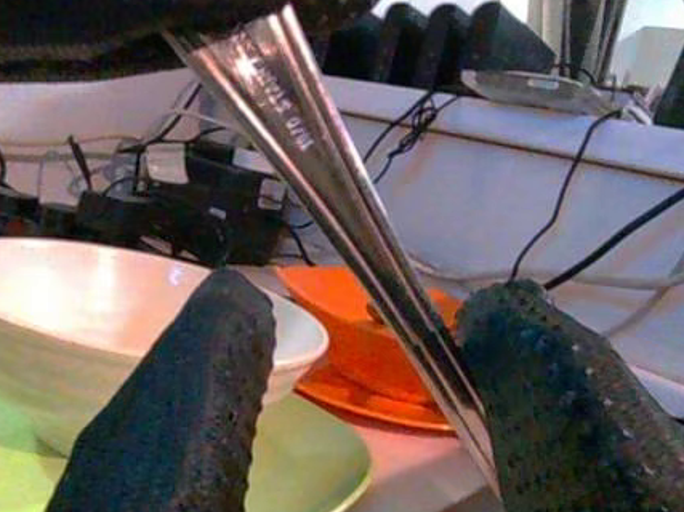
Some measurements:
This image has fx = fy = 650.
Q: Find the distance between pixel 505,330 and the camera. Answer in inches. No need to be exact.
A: 4 inches
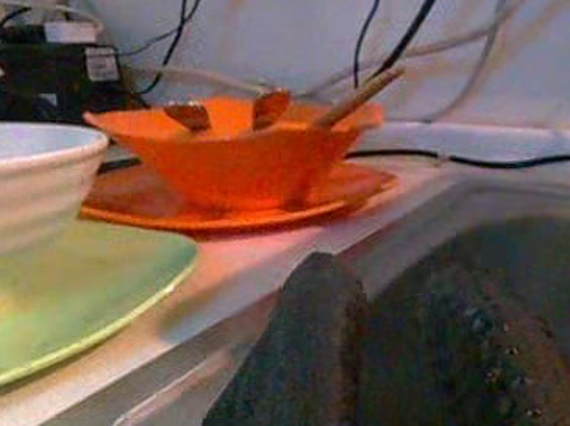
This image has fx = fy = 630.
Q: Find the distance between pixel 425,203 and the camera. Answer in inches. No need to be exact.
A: 17 inches
